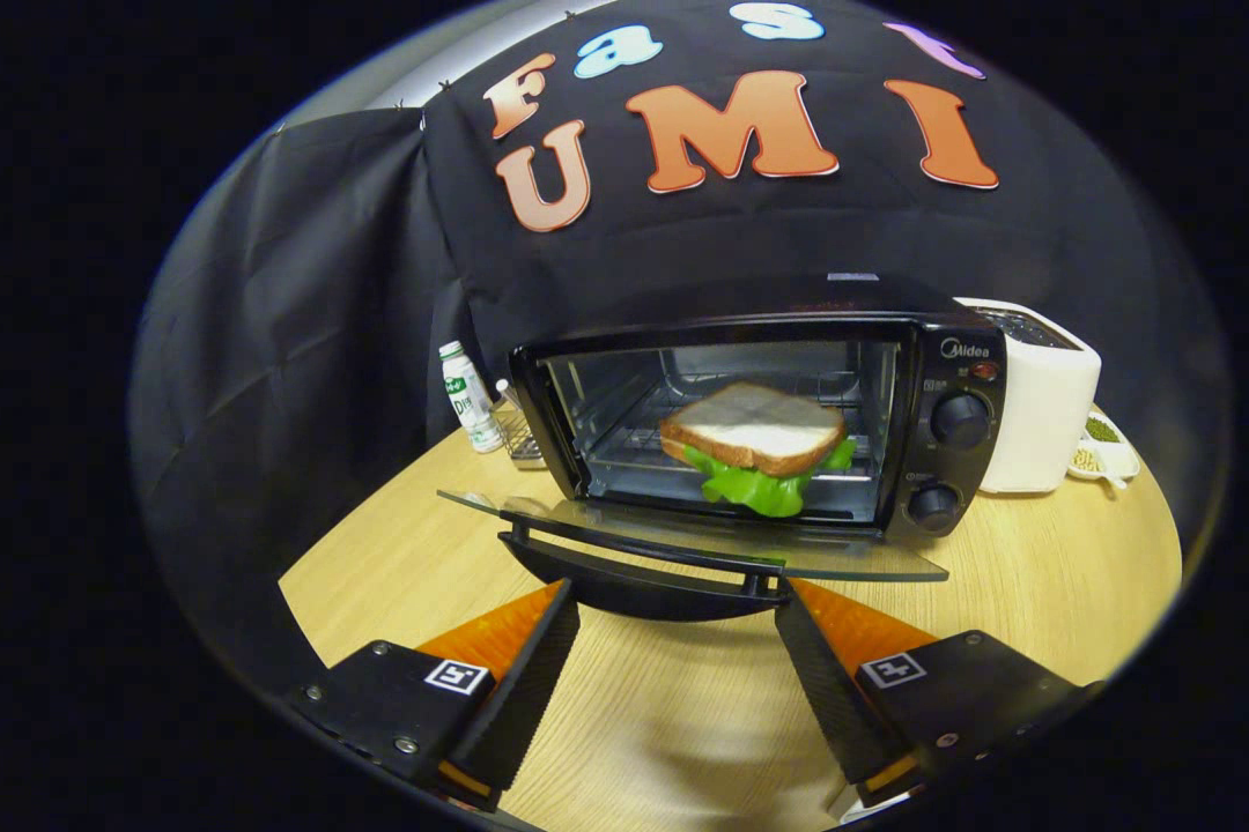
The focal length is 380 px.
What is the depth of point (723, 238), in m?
0.589
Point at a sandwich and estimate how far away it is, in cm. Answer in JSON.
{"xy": [755, 435], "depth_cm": 24.0}
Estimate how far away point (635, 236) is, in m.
0.649
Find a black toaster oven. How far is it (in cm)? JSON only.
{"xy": [852, 339], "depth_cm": 17.3}
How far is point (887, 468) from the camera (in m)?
0.208
